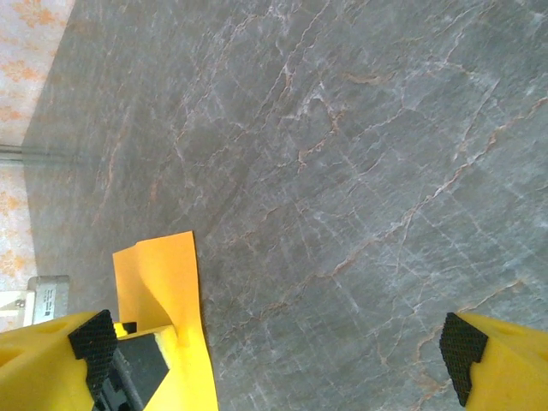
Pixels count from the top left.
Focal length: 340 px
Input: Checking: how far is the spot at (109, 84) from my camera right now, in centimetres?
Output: Roughly 40.7 cm.
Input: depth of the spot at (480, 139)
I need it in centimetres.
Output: Its depth is about 14.2 cm.
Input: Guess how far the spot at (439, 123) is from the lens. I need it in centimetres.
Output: 15.3 cm or so.
